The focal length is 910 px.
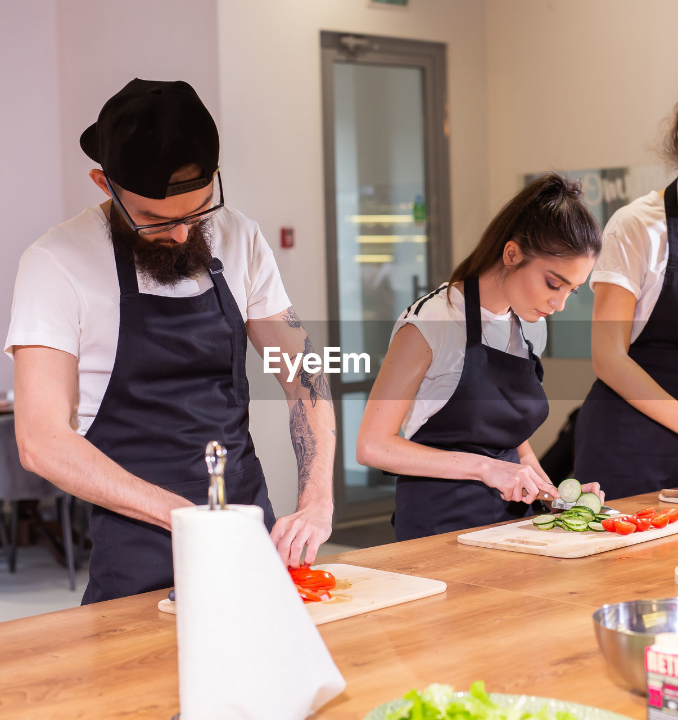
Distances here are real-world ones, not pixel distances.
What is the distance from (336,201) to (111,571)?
3811mm

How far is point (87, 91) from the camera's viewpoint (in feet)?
19.4

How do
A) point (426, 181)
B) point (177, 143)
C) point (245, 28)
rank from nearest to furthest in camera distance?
point (177, 143)
point (245, 28)
point (426, 181)

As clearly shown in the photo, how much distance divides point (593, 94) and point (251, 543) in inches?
189

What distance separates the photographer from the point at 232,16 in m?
4.68

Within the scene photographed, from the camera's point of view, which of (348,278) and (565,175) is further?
(348,278)

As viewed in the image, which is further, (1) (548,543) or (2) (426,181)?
(2) (426,181)

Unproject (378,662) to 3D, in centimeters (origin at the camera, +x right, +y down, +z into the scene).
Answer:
(5, 37, 112)

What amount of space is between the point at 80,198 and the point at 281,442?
7.91 ft

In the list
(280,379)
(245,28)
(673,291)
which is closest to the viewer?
(280,379)

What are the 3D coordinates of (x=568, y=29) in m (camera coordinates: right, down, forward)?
(1.32, -1.89, 5.20)

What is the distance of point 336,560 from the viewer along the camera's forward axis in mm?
1653

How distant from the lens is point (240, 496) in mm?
1817

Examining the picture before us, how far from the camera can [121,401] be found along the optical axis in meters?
1.71

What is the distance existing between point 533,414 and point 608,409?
438mm

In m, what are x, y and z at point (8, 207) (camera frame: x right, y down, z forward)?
(-2.27, -1.05, 6.23)

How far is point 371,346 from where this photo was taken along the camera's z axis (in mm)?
5520

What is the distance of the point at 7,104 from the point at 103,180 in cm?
510

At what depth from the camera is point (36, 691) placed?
106cm

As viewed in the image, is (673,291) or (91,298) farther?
(673,291)

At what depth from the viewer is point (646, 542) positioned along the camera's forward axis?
176cm

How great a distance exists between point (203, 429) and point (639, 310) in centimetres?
138

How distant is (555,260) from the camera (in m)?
2.10
